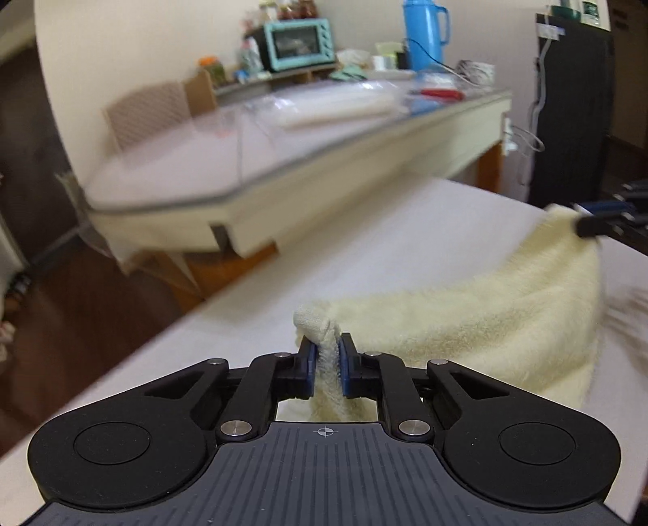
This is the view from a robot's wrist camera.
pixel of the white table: (365, 242)
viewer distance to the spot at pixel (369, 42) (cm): 123
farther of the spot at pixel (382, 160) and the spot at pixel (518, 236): spot at pixel (382, 160)
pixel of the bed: No bed in this image.
